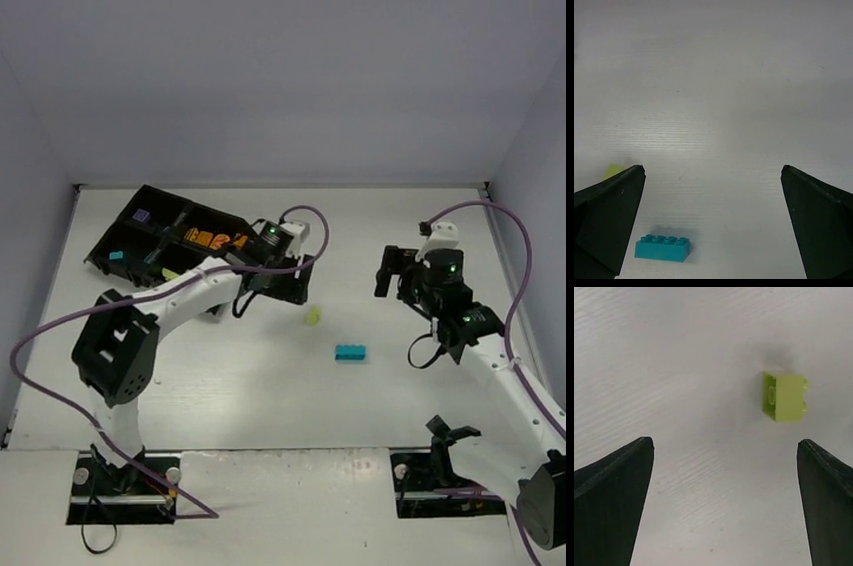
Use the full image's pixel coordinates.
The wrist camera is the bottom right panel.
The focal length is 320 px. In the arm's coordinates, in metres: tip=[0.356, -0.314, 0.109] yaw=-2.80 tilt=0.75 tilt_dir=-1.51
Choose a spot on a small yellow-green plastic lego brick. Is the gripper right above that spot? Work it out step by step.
Small yellow-green plastic lego brick: pixel (786, 397)
Where the gripper would land: (698, 413)
Error right in the image: about 0.053 m
Error up in the image: about 0.015 m
Image right, in the arm's axes = (cos(yaw), sin(yaw)) = (cos(-2.80), sin(-2.80)) = (-0.942, -0.335)
Image up, in the arm's axes = (-sin(yaw), cos(yaw)) = (0.335, -0.942)
Move = error right * image right + error up * image up = 0.053 * (-0.942, -0.335) + 0.015 * (0.335, -0.942) = (-0.045, -0.032) m
Goal = tip + move = (0.356, -0.314) + (-0.045, -0.032) = (0.311, -0.346) m
Length of the move = sqrt((-0.045)^2 + (-0.032)^2) = 0.055 m
Lined up (within 0.02 m)? 0.055 >= 0.02, so no
